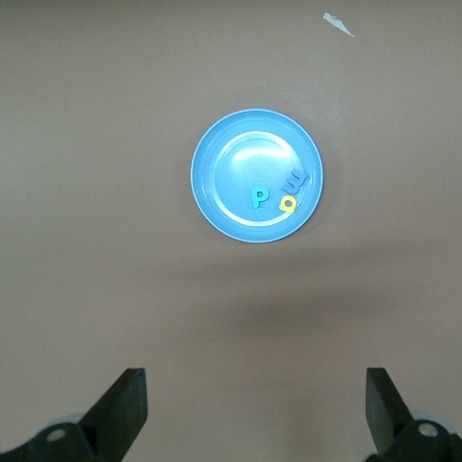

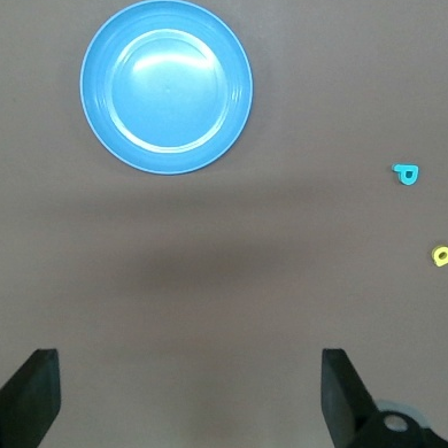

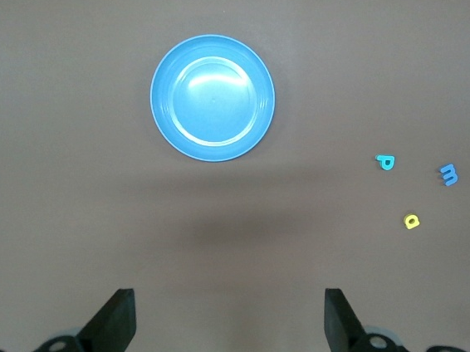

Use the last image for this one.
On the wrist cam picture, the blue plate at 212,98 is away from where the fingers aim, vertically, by 0.154 meters up.
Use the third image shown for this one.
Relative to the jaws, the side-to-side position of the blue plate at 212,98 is 0.053 meters to the left.
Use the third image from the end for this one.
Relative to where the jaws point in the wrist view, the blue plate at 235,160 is 0.141 meters up.
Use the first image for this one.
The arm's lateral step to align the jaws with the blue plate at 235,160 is 0.061 meters to the left.
